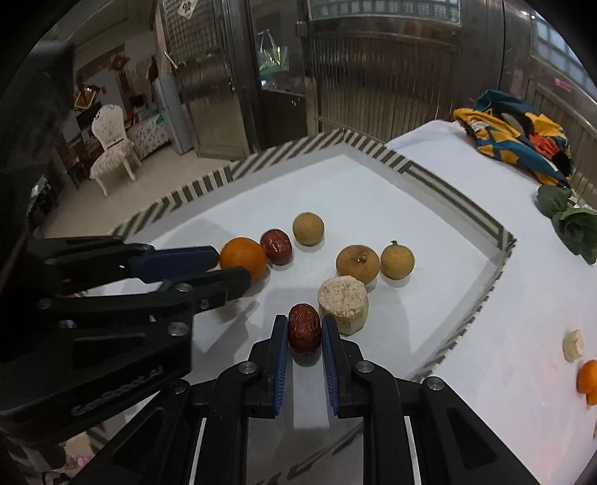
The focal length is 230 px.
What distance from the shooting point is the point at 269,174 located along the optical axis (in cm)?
22.8

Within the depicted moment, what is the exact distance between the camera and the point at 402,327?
13.2 cm

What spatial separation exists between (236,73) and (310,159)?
5.335ft

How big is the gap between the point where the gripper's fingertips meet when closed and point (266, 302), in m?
0.033

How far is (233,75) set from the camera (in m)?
1.180

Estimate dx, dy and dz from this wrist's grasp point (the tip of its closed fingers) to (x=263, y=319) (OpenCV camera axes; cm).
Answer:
(-2.5, -0.2, 1.4)

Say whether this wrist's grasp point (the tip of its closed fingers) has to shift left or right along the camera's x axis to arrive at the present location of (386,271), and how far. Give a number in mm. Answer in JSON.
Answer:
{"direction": "right", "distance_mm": 56}

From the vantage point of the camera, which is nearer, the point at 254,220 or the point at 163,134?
the point at 254,220

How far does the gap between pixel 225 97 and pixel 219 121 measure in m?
0.265

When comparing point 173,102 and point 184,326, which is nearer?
point 184,326

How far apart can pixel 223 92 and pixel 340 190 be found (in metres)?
1.809

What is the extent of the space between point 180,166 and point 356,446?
2.548m

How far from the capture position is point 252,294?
0.507ft

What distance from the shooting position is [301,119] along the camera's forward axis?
1190mm

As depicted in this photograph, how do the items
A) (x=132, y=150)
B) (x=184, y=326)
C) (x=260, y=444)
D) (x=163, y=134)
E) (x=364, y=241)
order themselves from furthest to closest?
(x=163, y=134) → (x=132, y=150) → (x=364, y=241) → (x=260, y=444) → (x=184, y=326)

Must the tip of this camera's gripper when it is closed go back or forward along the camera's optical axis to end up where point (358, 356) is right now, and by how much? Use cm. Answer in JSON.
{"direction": "back", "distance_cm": 4.3}

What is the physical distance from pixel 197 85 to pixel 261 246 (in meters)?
2.113

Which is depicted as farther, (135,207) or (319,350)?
(135,207)

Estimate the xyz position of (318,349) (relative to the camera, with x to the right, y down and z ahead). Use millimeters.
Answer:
(10, 49, 128)

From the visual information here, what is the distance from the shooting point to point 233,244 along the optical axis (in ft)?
0.472

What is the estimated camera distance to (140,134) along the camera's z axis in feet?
6.592

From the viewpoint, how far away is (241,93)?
1317 mm

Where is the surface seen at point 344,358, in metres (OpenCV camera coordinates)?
(0.017, 0.037, 0.084)

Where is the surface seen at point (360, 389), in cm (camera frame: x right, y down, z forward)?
(2.1, 4.3, 6.9)

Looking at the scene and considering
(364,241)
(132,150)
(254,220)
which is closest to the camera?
(364,241)

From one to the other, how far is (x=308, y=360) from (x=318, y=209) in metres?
0.130

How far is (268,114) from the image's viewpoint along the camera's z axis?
1445 mm
